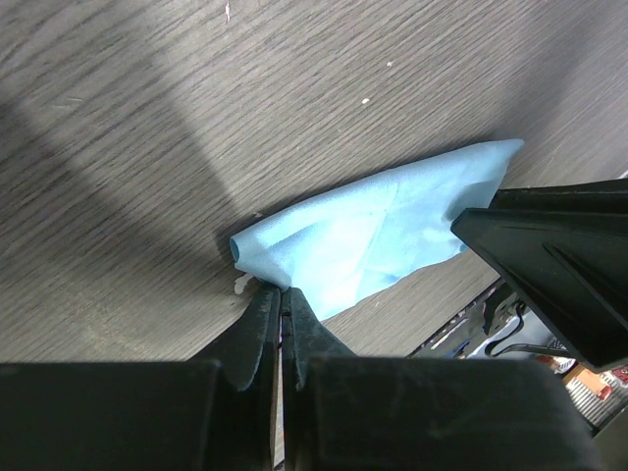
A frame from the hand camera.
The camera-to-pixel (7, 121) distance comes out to 0.070 meters.
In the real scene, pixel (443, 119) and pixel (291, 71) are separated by 0.072 meters, point to point.
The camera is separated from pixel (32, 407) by 0.030 meters.
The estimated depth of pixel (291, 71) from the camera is 0.101 meters.
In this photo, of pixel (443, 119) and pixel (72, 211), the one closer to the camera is pixel (72, 211).
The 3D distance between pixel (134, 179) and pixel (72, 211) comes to 0.015 meters.
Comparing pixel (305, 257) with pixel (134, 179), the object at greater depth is pixel (305, 257).
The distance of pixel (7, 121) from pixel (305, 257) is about 0.095 meters.
